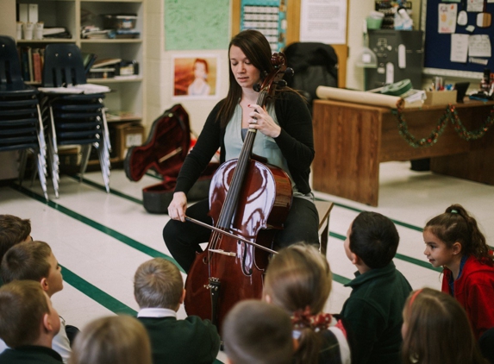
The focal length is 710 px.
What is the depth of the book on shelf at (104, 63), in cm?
585.2
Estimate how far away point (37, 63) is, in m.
5.430
